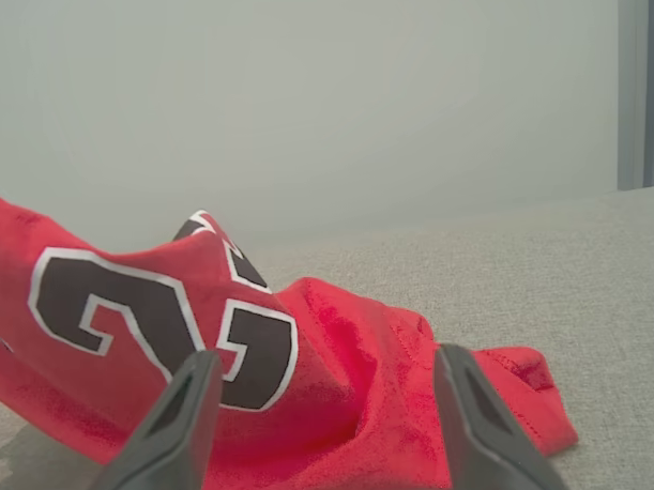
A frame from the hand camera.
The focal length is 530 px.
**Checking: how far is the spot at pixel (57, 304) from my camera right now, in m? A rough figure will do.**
0.15 m

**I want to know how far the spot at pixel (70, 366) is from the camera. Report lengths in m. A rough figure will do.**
0.16 m

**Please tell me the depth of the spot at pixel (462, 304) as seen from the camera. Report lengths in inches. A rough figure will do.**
12 in

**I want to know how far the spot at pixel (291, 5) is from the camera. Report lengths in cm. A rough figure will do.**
62 cm

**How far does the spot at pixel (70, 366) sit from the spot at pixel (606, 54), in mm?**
649 mm

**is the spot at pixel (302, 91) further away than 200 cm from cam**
no

